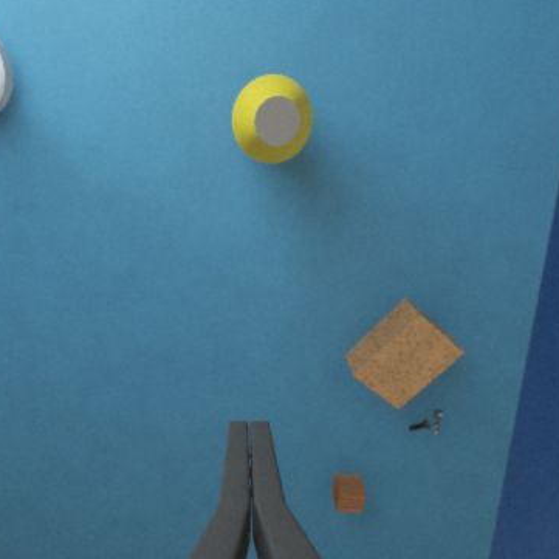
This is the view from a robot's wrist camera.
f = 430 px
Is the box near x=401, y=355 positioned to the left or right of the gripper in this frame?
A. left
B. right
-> B.
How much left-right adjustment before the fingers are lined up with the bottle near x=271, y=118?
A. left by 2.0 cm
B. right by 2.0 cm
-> B.
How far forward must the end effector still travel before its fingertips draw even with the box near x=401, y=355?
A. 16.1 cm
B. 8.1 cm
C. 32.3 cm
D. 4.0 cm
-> C.
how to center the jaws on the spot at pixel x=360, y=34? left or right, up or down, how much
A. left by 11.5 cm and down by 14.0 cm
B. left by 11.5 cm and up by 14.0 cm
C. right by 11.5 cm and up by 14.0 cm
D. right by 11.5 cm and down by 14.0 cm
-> C.
